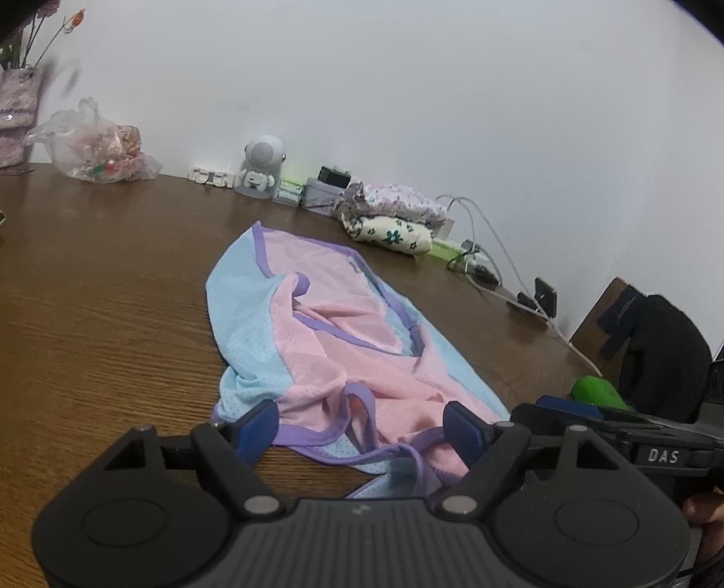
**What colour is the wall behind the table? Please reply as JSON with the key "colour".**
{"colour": "white"}

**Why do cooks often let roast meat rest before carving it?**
So it keeps more of its juices

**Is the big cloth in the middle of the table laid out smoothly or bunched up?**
Bunched up and wrinkled

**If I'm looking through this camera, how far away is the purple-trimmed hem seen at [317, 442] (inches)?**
About 6.5 in.

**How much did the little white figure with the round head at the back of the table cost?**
Can't tell its price from a photo.

